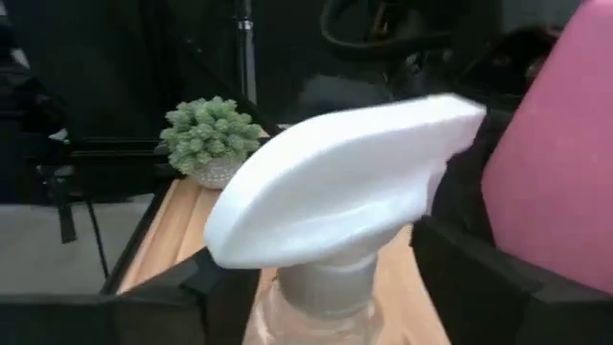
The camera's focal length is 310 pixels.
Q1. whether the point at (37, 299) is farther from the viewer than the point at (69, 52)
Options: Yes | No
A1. No

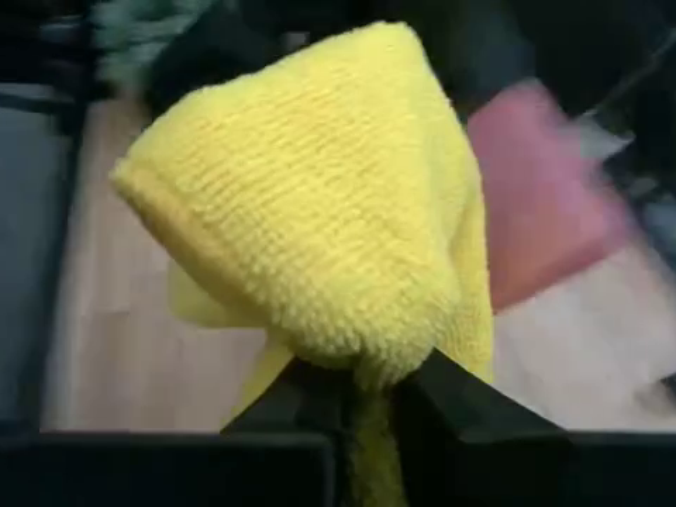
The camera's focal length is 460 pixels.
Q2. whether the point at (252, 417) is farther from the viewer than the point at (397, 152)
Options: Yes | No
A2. No

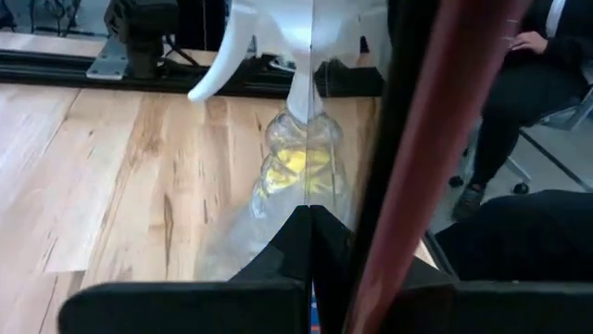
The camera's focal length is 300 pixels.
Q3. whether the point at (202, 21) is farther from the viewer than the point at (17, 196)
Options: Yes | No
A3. Yes

